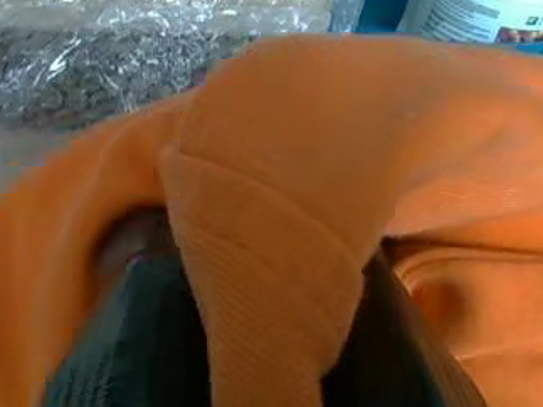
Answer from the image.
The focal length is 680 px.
i need the depth for the point at <179, 179>
Options: 1.6 inches | 2.5 inches
2.5 inches

How far do you reckon the point at <474, 152> is from the point at <179, 179>?
Options: 1.3 inches | 2.3 inches
1.3 inches

Please determine whether the point at <152, 384> is closer to the camera than the point at <148, 15>.
Options: Yes | No
Yes

